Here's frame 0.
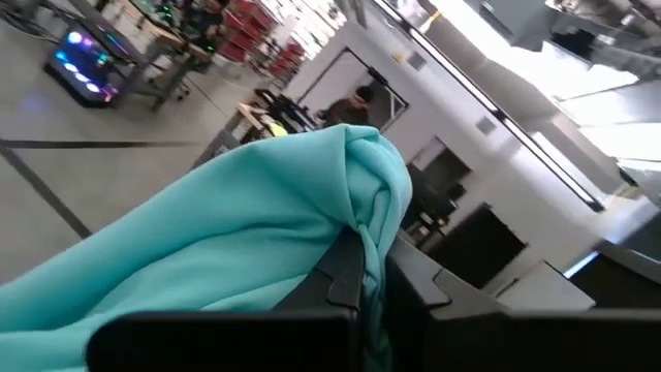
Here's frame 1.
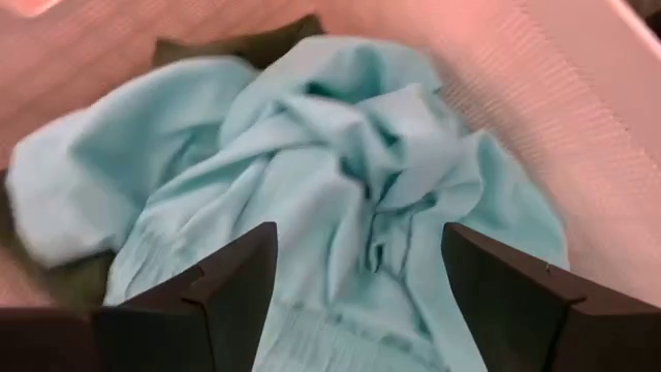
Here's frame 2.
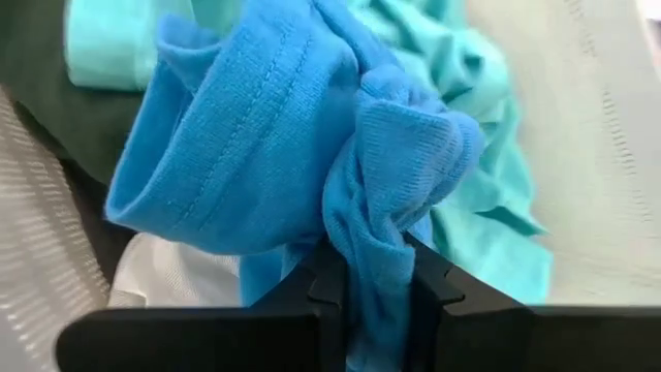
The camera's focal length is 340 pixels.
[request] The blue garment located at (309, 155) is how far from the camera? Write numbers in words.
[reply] Nine centimetres
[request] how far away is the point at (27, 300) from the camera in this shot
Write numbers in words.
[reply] Twelve centimetres
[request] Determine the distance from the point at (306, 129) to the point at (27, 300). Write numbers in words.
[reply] Twelve centimetres
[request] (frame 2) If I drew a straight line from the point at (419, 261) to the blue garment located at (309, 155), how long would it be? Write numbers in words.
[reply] Four centimetres
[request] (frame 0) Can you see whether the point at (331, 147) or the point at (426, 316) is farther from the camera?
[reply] The point at (331, 147)
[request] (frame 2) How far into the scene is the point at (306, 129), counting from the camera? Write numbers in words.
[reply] Nine centimetres
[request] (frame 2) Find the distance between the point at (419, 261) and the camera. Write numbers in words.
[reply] Eight centimetres
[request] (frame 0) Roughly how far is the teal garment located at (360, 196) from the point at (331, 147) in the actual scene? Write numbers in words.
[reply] Two centimetres
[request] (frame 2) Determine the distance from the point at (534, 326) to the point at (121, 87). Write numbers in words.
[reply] Seventeen centimetres
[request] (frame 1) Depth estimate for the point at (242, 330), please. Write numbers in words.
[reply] Eight centimetres
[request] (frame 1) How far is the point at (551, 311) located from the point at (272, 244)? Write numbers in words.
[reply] Seven centimetres
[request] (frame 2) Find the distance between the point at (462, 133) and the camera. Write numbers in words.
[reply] Nine centimetres
